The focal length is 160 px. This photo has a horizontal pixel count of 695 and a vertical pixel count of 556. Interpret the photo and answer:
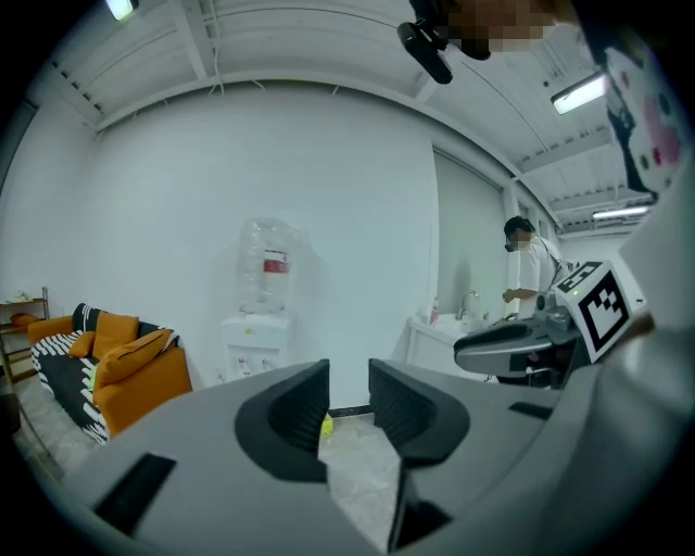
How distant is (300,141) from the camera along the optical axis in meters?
0.94

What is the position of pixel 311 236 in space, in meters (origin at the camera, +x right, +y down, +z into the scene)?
(-0.231, -0.264, 0.983)

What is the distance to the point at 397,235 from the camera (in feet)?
3.70

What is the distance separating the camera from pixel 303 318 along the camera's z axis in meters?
0.98

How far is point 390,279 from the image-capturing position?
1.12 meters

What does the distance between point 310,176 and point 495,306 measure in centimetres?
257.0

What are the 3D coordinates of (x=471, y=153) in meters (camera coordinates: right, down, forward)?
(1.524, -1.549, 1.443)

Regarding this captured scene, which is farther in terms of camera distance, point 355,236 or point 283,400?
point 355,236

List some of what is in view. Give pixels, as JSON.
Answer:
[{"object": "clear bottle", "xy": [268, 264]}, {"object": "person", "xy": [530, 272]}]

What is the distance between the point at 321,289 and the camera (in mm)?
1006

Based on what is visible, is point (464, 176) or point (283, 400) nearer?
point (283, 400)

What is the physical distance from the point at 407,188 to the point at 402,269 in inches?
25.63

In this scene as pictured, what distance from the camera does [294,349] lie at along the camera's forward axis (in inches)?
38.18

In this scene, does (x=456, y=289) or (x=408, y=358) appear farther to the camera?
(x=456, y=289)

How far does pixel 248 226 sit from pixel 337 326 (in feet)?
2.52

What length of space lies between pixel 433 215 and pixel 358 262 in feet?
2.56

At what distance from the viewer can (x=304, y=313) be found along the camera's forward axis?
98.2 centimetres

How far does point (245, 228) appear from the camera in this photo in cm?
67.5
